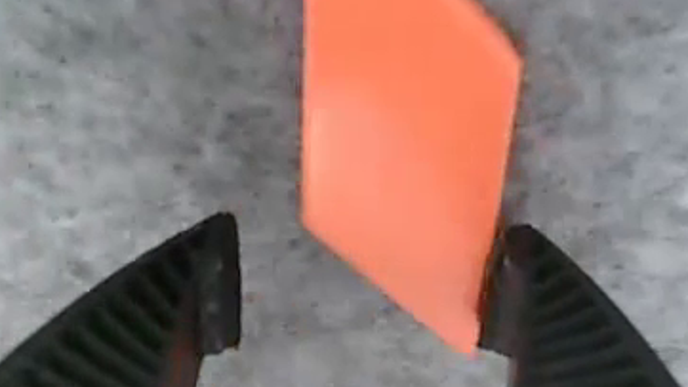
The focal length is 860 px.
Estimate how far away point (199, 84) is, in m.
0.12
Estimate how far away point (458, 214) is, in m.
0.12
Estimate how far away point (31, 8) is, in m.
0.11
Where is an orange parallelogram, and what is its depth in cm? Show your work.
Position in the image: (412, 75)
Edge pixels: (303, 92), (516, 96)
Apparent size = √((516 - 303)² + (96 - 92)²) = 213 px
Physical size ≈ 2.7 cm
Distance = focal length × physical size / apparent size = 860 × 2.7 / 213 = 10.9 cm
